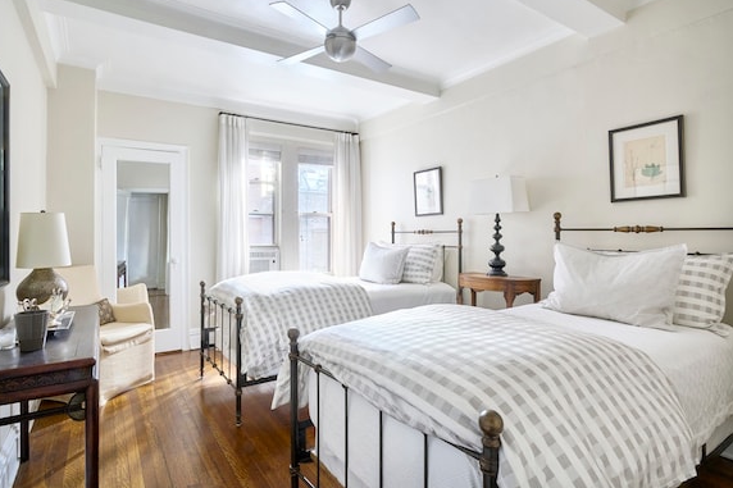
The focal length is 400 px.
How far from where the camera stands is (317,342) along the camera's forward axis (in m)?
1.83

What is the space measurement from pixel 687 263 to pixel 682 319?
34 cm

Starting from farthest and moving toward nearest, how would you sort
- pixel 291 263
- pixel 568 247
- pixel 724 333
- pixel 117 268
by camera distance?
pixel 291 263, pixel 117 268, pixel 568 247, pixel 724 333

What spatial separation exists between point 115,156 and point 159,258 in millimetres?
1098

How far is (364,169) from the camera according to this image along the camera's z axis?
5.40m

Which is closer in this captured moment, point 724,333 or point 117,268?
point 724,333

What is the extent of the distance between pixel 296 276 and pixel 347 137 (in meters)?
2.41

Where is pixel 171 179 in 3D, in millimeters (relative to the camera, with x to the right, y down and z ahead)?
(-2089, -683, 4208)

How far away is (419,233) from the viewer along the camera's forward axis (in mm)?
4537

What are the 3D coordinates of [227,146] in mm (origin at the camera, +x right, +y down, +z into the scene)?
(-1550, -1082, 4403)

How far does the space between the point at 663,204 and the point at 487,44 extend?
1.79 m

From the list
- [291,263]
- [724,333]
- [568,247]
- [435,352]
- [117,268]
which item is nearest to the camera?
[435,352]

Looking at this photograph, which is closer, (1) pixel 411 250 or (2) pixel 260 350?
(2) pixel 260 350

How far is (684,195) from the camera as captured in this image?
8.41 ft

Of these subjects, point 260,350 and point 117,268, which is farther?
point 117,268

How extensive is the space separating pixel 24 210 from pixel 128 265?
1665 mm

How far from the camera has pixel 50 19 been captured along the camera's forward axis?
8.86 feet

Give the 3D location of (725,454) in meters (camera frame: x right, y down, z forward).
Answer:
(2.05, 1.20, 2.40)

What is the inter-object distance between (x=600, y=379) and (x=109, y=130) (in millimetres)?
4434

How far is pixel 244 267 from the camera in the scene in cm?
449

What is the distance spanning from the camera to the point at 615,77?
2869 mm

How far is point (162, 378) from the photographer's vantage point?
11.3ft

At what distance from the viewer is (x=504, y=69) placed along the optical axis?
3.59 m
